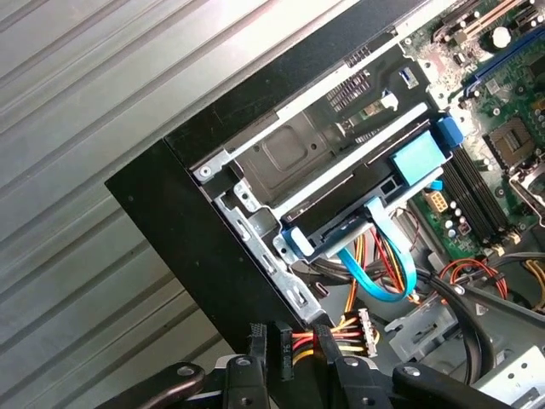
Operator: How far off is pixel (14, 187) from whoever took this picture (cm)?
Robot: 31 centimetres
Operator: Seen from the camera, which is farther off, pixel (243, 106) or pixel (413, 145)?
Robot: pixel (413, 145)
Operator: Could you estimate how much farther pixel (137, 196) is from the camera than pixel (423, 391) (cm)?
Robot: 6 centimetres
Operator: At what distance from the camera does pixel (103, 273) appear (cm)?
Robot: 33 centimetres
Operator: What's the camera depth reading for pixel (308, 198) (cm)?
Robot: 19 centimetres
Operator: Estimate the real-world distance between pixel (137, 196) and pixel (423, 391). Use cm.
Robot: 14 centimetres
